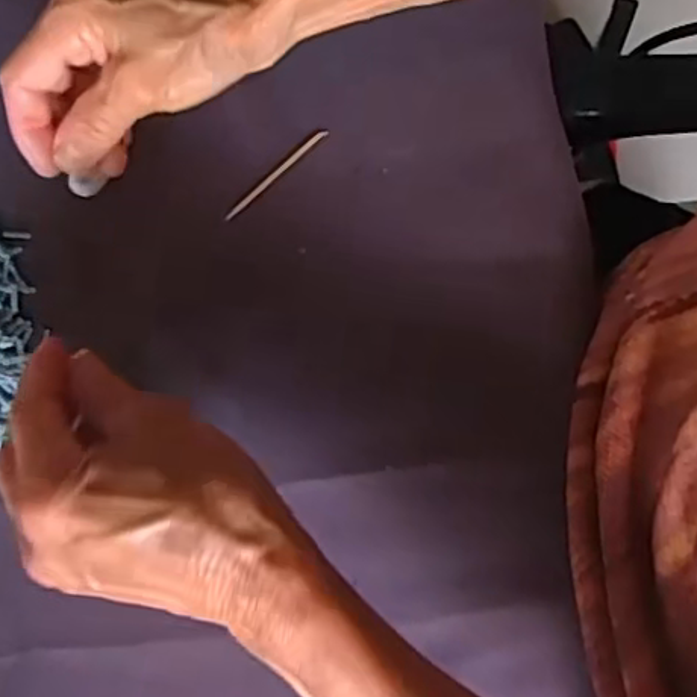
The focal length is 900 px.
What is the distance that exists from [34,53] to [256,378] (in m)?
0.15

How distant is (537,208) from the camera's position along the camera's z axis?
399 mm

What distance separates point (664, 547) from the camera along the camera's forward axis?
12.97 inches

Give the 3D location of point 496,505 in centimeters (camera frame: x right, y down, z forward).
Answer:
(5.8, 6.1, 37.4)

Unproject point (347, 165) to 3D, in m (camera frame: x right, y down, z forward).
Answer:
(0.000, -0.082, 0.398)

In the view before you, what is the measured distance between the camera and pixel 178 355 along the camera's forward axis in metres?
0.37

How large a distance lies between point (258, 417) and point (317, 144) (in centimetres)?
12.3

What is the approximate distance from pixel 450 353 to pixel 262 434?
85 millimetres

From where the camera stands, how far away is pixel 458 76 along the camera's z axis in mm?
403

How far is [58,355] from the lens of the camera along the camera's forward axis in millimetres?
330

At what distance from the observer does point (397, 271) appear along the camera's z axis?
392 mm

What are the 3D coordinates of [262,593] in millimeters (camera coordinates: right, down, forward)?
(-26, 72, 281)

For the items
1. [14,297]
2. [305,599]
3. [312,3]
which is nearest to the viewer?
[305,599]

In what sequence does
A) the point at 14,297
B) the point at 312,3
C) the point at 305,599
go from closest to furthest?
the point at 305,599 < the point at 312,3 < the point at 14,297

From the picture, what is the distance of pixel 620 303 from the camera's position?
0.38 metres

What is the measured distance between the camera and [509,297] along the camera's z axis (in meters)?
0.39

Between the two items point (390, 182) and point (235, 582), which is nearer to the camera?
point (235, 582)

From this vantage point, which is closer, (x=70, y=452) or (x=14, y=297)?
(x=70, y=452)

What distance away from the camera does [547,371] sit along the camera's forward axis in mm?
386

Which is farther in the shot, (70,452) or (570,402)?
(570,402)

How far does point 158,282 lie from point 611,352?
187 millimetres

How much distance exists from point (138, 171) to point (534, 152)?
175mm

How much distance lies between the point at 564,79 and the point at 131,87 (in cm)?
22.6
